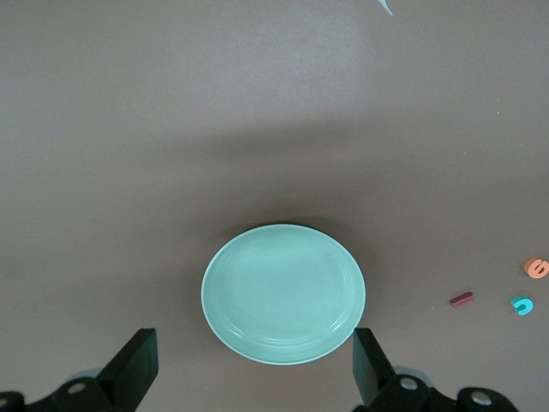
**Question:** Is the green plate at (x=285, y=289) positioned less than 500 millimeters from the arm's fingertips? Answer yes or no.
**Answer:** Yes

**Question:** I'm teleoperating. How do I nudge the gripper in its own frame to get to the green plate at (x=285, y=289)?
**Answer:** 20 millimeters right, 60 millimeters down and 250 millimeters forward

